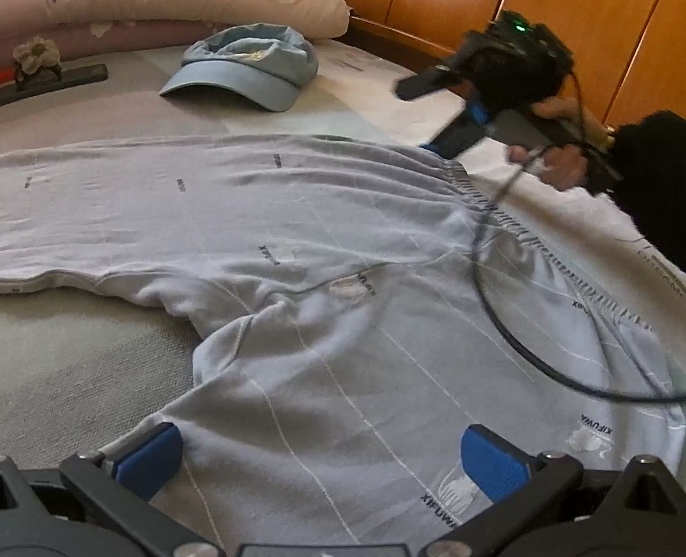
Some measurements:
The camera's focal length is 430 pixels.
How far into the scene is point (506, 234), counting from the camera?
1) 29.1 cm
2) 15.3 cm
1) 29.1 cm
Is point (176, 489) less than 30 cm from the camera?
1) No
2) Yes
2) Yes
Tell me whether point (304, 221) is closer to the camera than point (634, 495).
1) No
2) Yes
1) No
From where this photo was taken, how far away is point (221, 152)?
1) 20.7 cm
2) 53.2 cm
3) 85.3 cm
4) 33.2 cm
4) 33.2 cm
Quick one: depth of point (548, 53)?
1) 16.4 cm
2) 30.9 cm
2) 30.9 cm
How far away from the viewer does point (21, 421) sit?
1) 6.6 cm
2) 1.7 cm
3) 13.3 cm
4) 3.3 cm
3) 13.3 cm
